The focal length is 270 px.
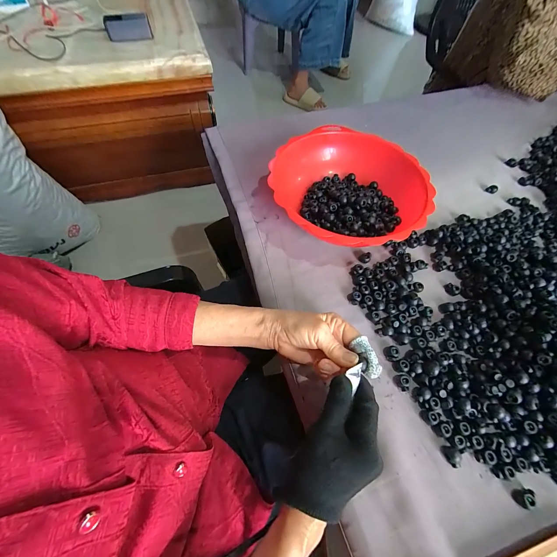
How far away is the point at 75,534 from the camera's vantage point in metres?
0.16

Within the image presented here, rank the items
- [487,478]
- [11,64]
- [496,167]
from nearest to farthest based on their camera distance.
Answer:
[487,478]
[496,167]
[11,64]

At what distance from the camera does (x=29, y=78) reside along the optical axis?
2.606 ft

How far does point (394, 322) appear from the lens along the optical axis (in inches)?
14.02

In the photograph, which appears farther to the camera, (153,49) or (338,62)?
(338,62)

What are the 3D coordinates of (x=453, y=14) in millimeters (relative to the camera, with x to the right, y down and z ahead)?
(578, -874, 896)

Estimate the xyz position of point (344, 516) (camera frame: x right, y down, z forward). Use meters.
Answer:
(0.066, 0.236, 0.270)

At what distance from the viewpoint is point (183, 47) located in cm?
89.4

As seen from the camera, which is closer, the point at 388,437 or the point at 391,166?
the point at 388,437

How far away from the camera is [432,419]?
306 mm

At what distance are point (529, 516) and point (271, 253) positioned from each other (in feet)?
1.34

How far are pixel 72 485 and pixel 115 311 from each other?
0.542 ft

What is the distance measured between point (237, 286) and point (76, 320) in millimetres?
254

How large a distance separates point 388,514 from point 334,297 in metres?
0.24

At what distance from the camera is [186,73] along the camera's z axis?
879 mm

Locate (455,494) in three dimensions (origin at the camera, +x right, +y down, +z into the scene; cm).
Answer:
(18.2, 22.2, 27.9)

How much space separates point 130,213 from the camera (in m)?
1.19

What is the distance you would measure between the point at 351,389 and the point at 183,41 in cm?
116.9

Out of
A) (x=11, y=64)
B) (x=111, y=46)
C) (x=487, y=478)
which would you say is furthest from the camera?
(x=111, y=46)

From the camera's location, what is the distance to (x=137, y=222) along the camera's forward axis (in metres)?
1.21

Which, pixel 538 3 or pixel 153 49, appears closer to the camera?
pixel 538 3

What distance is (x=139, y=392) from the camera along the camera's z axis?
0.28 metres

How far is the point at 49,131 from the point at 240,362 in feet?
3.44
